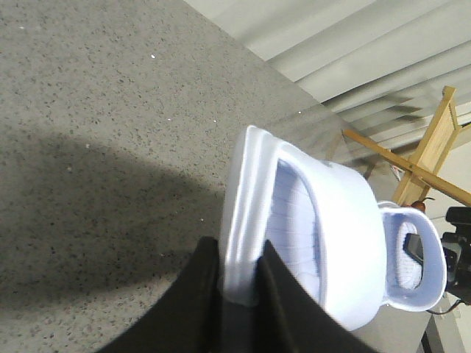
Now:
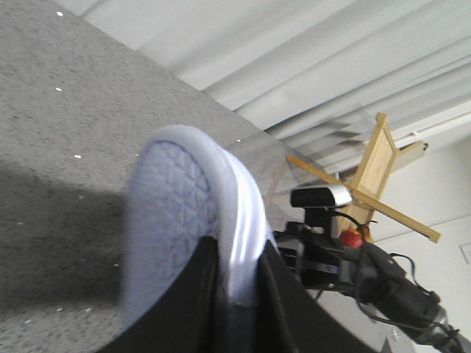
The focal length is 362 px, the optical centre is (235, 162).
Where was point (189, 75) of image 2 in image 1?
[258, 45]
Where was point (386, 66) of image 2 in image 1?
[460, 37]
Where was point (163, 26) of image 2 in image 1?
out of view
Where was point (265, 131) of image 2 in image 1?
[322, 103]
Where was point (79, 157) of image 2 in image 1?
[171, 120]
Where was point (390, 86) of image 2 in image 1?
[460, 58]
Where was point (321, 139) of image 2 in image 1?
[378, 113]
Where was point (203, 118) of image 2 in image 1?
[268, 88]
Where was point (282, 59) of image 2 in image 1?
[351, 29]
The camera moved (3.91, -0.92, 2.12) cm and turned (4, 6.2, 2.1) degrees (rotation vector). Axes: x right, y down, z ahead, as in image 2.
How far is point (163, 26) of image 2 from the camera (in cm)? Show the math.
Same point in image 1: out of view, so can't triangulate
Depth ~ 46.2 cm
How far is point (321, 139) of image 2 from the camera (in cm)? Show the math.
Same point in image 1: (378, 113)
Lens distortion: small
Without the rotation = (378, 113) rotated by (-4, -6.2, -2.1) degrees = (332, 136)
Parallax in x = 332 - 321 = 11 px
Pixels from centre = 332 - 235 = 97 px
Depth = (focal length * move right - pixels from centre * move ahead) / parallax = (362 * 3.91 - 97 * 2.12) / 11 = (1415.42 - 205.64) / 11 = 1209.78 / 11 = 110.0 cm
